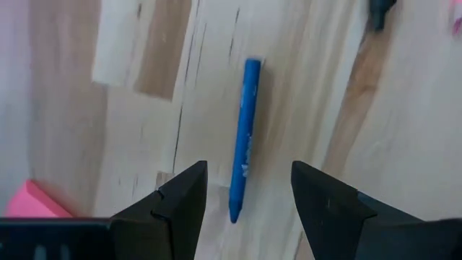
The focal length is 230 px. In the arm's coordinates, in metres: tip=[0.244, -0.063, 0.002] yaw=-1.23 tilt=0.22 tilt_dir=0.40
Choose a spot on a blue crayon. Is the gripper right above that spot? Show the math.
Blue crayon: at (245, 130)
Where the gripper would land: (251, 163)
Offset right in the picture ≈ -0.004 m
Offset up in the picture ≈ 0.018 m
Picture right, in the arm's axes = (cos(yaw), sin(yaw)) = (cos(-1.23), sin(-1.23)) = (0.334, -0.942)
Picture up, in the arm's axes = (-sin(yaw), cos(yaw)) = (0.942, 0.334)
Move = offset right × picture right + offset up × picture up = -0.004 × (0.334, -0.942) + 0.018 × (0.942, 0.334) = (0.016, 0.010) m
Target = tip + move = (0.244, -0.063) + (0.016, 0.010) = (0.260, -0.053) m
Length of the move = √(0.016² + 0.010²) = 0.019 m
Lined up (within 0.02 m)? 0.019 < 0.02, so yes
